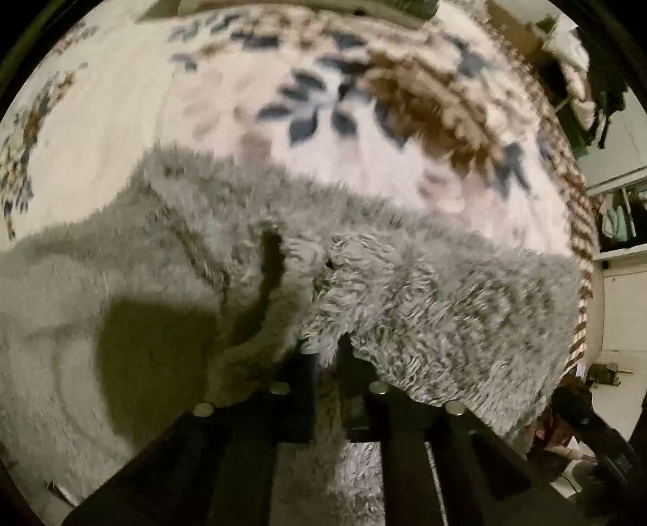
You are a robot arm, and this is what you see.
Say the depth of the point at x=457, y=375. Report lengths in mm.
Looks like 137 mm.

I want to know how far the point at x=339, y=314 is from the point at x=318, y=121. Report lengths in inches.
About 5 in apart.

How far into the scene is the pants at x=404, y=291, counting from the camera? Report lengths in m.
Maybe 0.14 m.

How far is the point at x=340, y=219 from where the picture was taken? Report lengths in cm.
Close to 13 cm.

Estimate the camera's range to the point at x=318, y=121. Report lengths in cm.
Around 15 cm.

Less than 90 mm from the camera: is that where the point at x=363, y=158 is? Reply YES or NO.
NO

